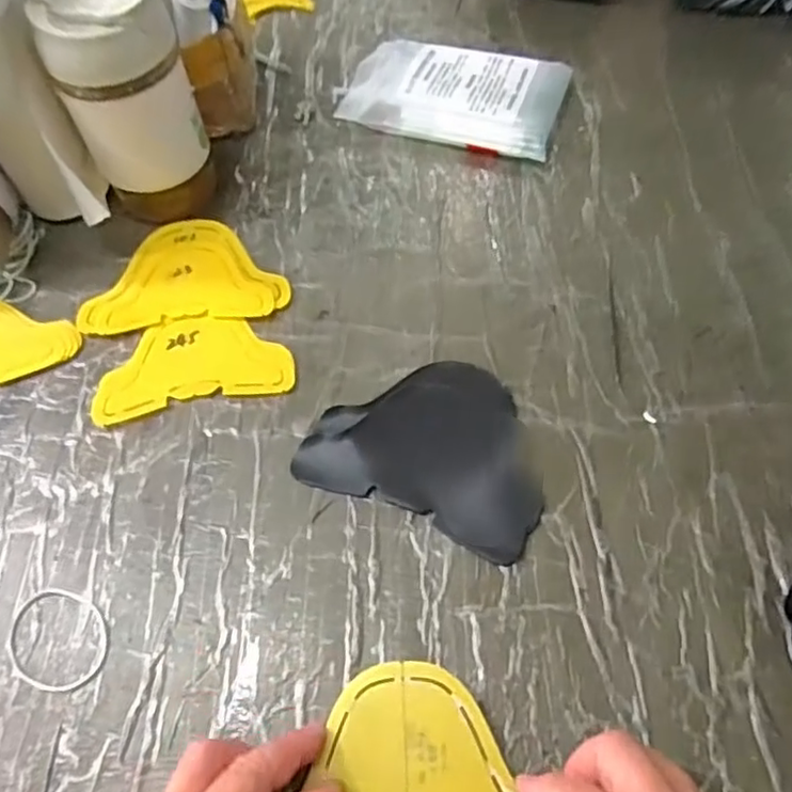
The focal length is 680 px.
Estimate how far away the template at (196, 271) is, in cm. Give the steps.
Edges: (75, 318), (292, 292)
Real span ≈ 16.1 cm
Apparent span = √((292 - 75)² + (318 - 292)²) = 219 px
Distance from the camera = focal length × real span / apparent span = 680 × 16.1 / 219 = 50.0 cm
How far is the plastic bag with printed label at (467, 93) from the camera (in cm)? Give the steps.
Edges: (352, 79), (558, 115)
Real span ≈ 17.7 cm
Apparent span = √((558 - 352)² + (115 - 79)²) = 209 px
Distance from the camera = focal length × real span / apparent span = 680 × 17.7 / 209 = 57.6 cm
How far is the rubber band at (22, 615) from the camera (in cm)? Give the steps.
Edges: (58, 588), (58, 693)
Real span ≈ 5.6 cm
Apparent span = 693 - 588 = 105 px
Distance from the camera = focal length × real span / apparent span = 680 × 5.6 / 105 = 36.3 cm
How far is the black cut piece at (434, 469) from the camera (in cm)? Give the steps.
Edges: (321, 414), (544, 509)
Real span ≈ 14.8 cm
Apparent span = √((544 - 321)² + (509 - 414)²) = 242 px
Distance from the camera = focal length × real span / apparent span = 680 × 14.8 / 242 = 41.6 cm
